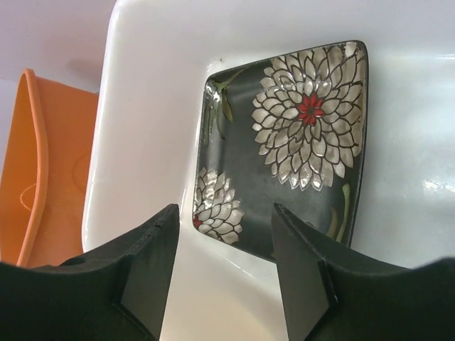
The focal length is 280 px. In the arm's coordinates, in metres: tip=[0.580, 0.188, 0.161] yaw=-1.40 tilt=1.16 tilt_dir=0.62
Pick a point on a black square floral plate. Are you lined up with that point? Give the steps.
Black square floral plate: pixel (283, 127)
Where the gripper would land if it went straight down: (327, 207)
Gap right in the picture ≈ -0.045 m
Gap up in the picture ≈ 0.077 m
Picture right, in the arm's axes = (cos(yaw), sin(yaw)) = (cos(-1.40), sin(-1.40)) = (0.170, -0.985)
Picture up, in the arm's axes = (-sin(yaw), cos(yaw)) = (0.985, 0.170)
Move = gap right × picture right + gap up × picture up = -0.045 × (0.170, -0.985) + 0.077 × (0.985, 0.170) = (0.068, 0.057) m
Goal = tip + move = (0.580, 0.188) + (0.068, 0.057) = (0.648, 0.245) m
Distance to move = √(0.068² + 0.057²) = 0.089 m
Lined up (within 0.02 m)? 0.089 ≥ 0.02, so no
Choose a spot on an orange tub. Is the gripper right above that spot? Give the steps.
Orange tub: pixel (43, 186)
Where the gripper would land if it went straight down: (327, 207)
Gap right in the picture ≈ -0.300 m
Gap up in the picture ≈ 0.023 m
Picture right, in the arm's axes = (cos(yaw), sin(yaw)) = (cos(-1.40), sin(-1.40)) = (0.170, -0.985)
Picture up, in the arm's axes = (-sin(yaw), cos(yaw)) = (0.985, 0.170)
Move = gap right × picture right + gap up × picture up = -0.300 × (0.170, -0.985) + 0.023 × (0.985, 0.170) = (-0.028, 0.299) m
Goal = tip + move = (0.580, 0.188) + (-0.028, 0.299) = (0.552, 0.487) m
Distance to move = √((-0.028)² + 0.299²) = 0.300 m
Lined up (within 0.02 m)? 0.300 ≥ 0.02, so no
